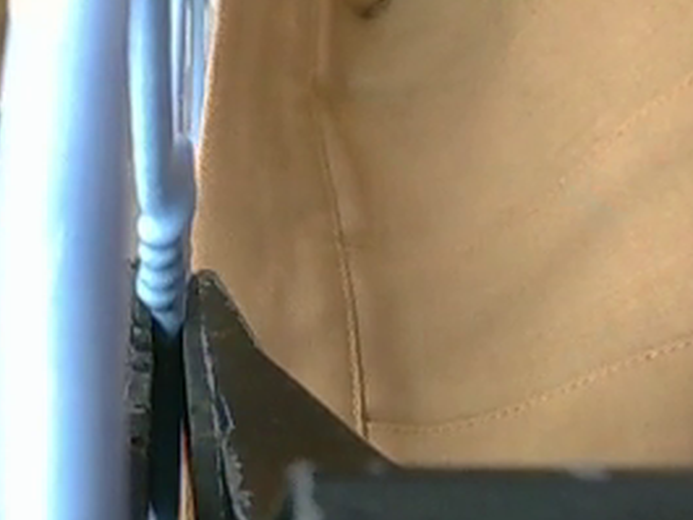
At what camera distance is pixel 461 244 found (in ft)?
0.853

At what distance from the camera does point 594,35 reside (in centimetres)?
24.4

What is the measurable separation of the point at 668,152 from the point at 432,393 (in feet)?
0.251

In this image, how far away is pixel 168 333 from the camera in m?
0.112

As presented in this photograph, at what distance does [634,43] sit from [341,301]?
0.304 ft

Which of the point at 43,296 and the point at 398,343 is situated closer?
the point at 43,296

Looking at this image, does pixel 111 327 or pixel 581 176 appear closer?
pixel 111 327

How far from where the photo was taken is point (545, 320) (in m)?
0.241

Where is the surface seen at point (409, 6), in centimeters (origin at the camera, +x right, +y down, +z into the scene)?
(1.7, -7.0, 28.5)

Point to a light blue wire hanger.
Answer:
(66, 197)

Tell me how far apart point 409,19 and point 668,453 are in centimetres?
13.0

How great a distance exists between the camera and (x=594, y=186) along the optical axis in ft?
0.785

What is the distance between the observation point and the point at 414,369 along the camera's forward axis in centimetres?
25.8

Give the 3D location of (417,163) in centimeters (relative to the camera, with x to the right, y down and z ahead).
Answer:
(1.8, -2.6, 27.5)

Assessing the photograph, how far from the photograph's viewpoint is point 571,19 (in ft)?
0.819

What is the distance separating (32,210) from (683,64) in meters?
0.199

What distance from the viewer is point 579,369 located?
233 mm
